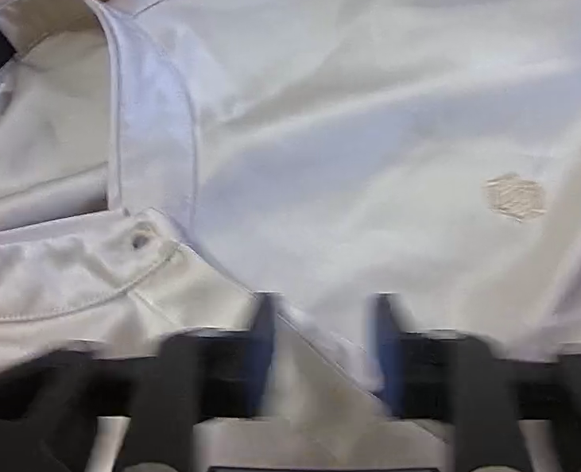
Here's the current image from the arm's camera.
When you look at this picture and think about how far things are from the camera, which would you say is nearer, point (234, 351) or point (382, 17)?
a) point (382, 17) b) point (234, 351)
b
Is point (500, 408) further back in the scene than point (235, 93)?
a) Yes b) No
b
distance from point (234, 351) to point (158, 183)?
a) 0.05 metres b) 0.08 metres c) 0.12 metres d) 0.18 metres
c
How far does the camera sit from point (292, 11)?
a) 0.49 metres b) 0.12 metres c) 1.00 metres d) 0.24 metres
d
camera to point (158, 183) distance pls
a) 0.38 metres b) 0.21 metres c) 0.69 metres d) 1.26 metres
b
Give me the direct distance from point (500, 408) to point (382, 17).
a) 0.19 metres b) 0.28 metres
a
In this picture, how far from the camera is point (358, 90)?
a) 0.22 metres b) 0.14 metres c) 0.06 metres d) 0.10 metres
a
